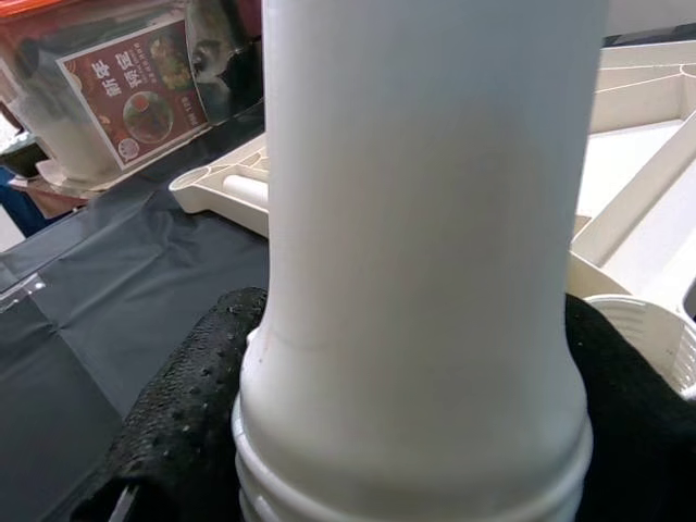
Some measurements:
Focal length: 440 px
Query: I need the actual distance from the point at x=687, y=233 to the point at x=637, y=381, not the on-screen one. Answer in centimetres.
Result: 22.3 cm
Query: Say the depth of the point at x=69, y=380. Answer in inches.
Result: 14.3 in
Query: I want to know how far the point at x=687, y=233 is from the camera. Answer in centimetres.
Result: 23.5 cm
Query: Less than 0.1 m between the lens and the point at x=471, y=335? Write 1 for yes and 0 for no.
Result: 1
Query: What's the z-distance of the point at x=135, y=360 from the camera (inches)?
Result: 14.0 in
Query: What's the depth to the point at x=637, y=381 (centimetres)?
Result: 6.4 cm
